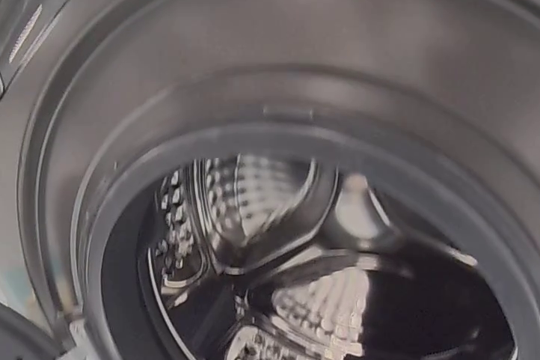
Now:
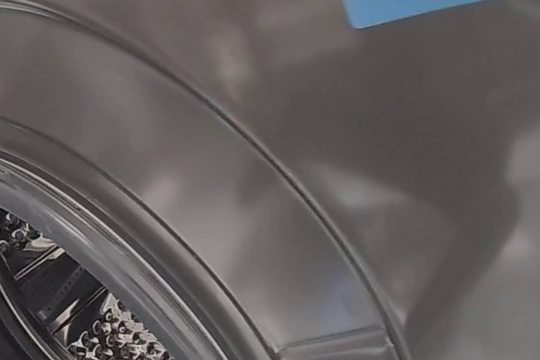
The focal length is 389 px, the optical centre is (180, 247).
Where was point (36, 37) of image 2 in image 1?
out of view
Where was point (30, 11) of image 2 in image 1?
out of view
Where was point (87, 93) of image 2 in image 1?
[416, 15]
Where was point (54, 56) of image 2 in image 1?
out of view
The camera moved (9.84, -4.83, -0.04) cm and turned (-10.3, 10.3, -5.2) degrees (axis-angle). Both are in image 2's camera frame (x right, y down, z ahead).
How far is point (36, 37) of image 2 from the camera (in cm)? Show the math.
Same point in image 1: out of view, so can't triangulate
Depth by eye ≈ 10.5 cm
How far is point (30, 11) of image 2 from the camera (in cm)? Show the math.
Same point in image 1: out of view, so can't triangulate
Depth by eye ≈ 10.0 cm
